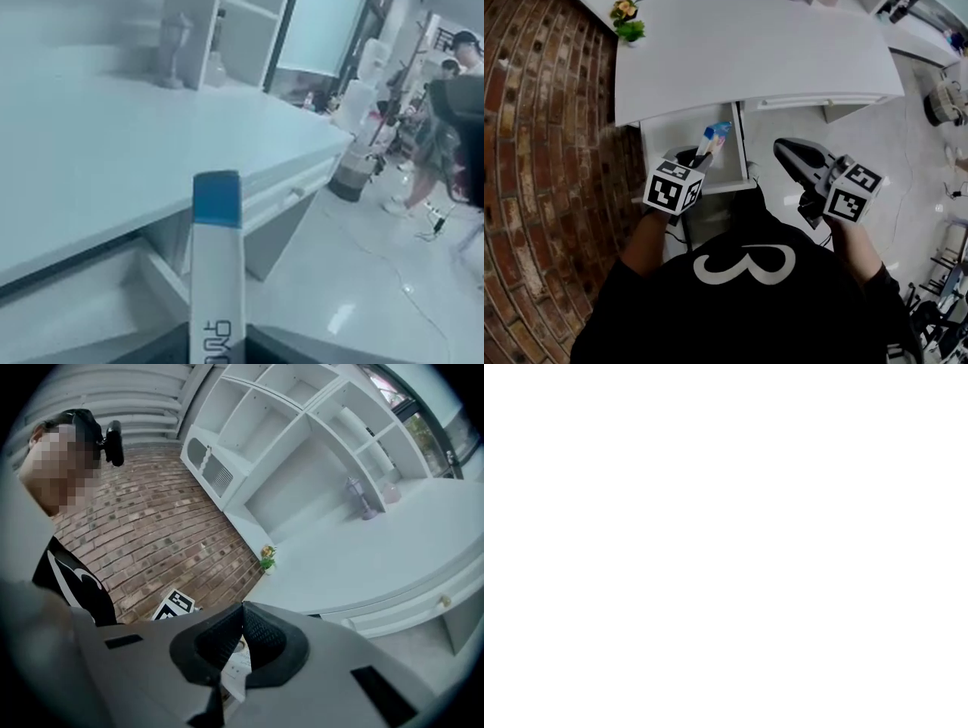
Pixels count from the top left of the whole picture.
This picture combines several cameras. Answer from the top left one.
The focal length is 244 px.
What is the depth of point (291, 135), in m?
0.505
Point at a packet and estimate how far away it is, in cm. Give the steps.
Position in the image: (216, 330)
Edges: (188, 339), (244, 340)
Span in pixels = sqrt((244 - 188)^2 + (340 - 339)^2) = 56 px
Physical span: about 2.2 cm
Distance = focal length * physical span / span in pixels = 244 * 2.2 / 56 = 9.6 cm
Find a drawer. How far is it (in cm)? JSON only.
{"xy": [47, 312], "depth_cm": 28.4}
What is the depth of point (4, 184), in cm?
21.7
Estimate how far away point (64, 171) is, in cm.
25.5
